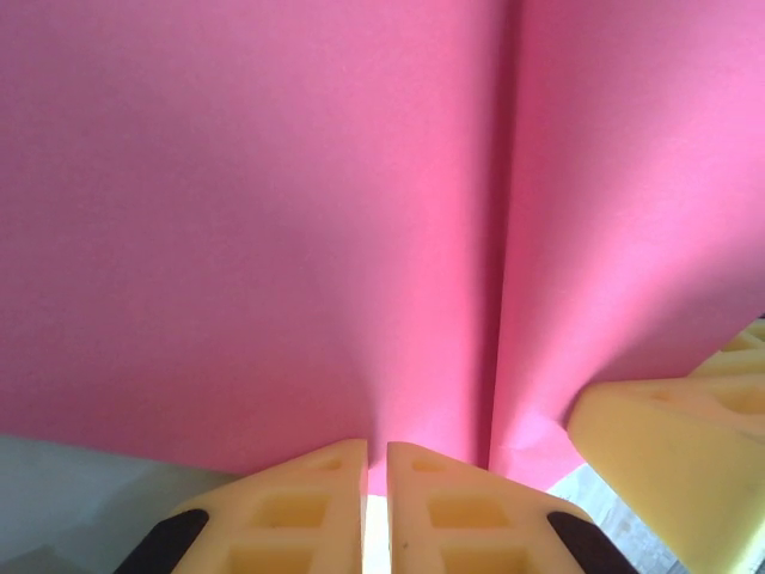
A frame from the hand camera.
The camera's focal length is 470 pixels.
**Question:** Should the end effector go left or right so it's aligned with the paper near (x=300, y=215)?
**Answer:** Left, judging by the image.

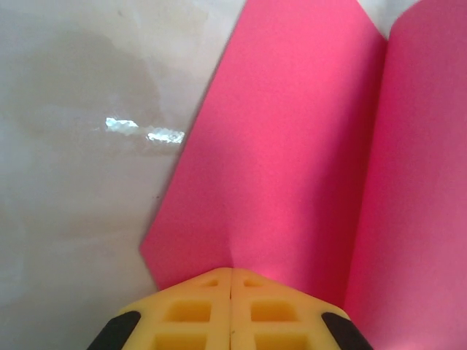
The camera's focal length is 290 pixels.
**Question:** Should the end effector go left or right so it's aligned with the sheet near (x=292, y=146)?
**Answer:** Right, judging by the image.

